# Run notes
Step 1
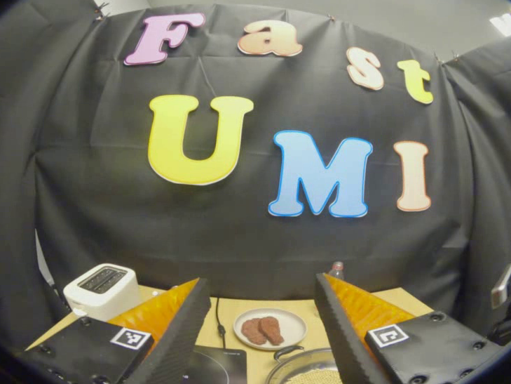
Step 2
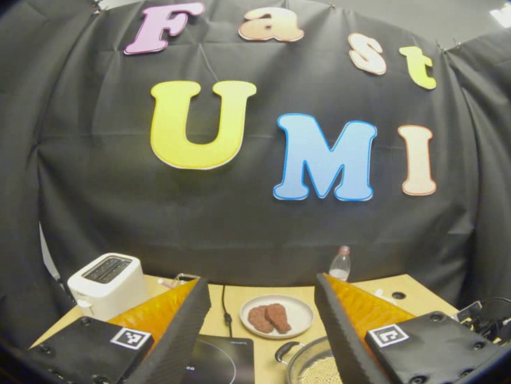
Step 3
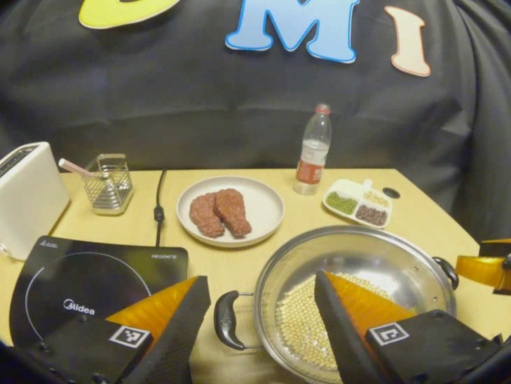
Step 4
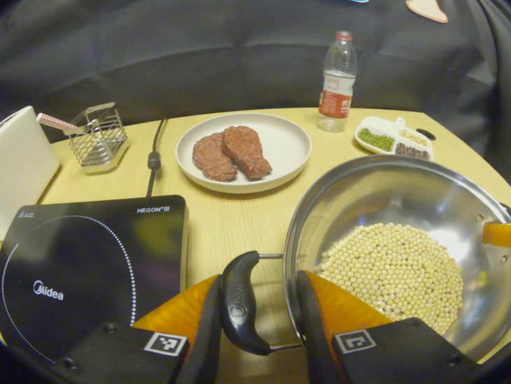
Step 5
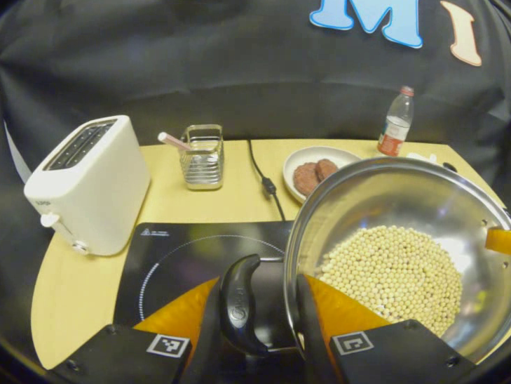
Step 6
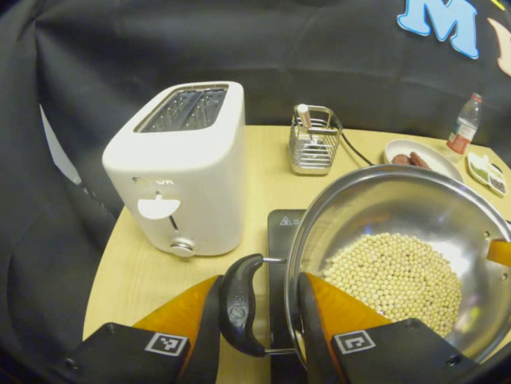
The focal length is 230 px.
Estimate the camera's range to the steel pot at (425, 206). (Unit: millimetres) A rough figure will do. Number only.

226

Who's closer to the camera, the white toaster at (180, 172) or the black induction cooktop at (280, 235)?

white toaster

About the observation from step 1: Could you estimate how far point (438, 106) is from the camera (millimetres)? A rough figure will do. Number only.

753

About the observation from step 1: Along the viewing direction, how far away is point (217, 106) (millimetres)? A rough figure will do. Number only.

705

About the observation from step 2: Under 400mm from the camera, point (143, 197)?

no

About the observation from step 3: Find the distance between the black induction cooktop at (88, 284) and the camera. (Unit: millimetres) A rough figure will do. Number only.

210

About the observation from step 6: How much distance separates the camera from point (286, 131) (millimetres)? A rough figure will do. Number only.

557

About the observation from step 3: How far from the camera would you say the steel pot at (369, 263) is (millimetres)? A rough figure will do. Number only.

314

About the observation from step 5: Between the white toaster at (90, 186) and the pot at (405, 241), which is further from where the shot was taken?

white toaster

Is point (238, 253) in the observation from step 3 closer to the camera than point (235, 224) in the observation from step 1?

yes

